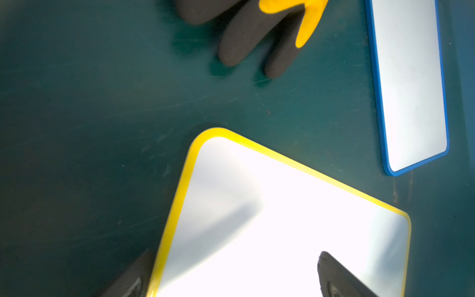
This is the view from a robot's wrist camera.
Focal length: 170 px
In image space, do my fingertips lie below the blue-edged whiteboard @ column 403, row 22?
Yes.

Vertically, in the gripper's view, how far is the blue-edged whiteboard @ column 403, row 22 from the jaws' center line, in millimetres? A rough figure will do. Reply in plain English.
Nudge it 136 millimetres up.

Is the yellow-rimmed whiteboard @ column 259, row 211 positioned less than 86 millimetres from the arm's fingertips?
Yes

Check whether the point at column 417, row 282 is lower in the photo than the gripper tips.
Yes.

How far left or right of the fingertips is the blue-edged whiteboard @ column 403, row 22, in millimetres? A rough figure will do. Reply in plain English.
From here, 220 millimetres to the right.

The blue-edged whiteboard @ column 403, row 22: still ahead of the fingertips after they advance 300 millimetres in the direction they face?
No

